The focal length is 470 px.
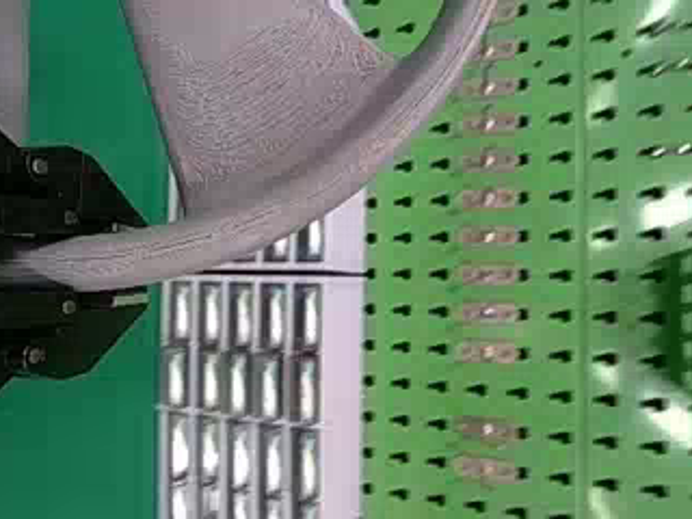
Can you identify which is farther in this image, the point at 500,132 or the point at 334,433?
the point at 500,132

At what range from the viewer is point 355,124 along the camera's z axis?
13.6 centimetres

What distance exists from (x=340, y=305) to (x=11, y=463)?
14.45 inches

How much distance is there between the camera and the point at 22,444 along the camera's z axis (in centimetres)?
43.8

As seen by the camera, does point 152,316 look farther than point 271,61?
Yes

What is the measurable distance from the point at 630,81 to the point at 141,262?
2.125 feet

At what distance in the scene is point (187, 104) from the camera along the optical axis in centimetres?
13.2

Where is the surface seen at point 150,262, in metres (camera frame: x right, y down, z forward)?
(-0.048, 0.001, 0.112)

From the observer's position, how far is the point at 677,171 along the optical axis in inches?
21.83

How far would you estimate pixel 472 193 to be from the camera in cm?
62.4

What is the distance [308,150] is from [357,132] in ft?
0.06

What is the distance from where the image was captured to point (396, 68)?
14.6 cm

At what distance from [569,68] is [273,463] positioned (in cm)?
60.2

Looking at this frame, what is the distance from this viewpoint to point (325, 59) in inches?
5.67

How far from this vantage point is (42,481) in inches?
17.75

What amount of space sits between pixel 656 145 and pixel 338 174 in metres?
0.59

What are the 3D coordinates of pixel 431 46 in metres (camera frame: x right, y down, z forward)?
(0.025, -0.063, 0.140)

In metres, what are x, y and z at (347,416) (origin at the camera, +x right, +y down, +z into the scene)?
(0.001, 0.199, 0.590)

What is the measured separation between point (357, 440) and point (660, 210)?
0.47m

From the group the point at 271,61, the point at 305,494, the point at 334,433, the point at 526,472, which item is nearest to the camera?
the point at 271,61

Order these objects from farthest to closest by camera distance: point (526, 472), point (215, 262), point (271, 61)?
point (526, 472), point (271, 61), point (215, 262)

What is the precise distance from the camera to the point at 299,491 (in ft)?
1.67

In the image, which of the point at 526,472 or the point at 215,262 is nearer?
the point at 215,262
